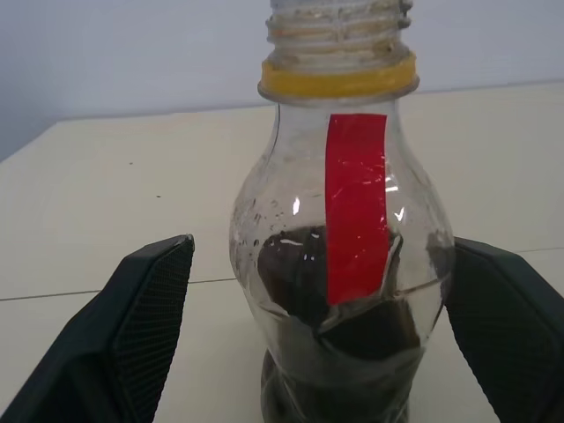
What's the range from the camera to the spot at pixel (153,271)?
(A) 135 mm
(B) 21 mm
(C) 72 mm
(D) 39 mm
C
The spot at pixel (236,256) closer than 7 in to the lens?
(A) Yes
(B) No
A
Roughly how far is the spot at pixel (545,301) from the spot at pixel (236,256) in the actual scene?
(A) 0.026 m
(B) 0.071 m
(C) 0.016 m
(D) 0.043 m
B
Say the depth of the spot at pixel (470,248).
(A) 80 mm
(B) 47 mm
A
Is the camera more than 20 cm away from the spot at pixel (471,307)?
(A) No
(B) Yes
A
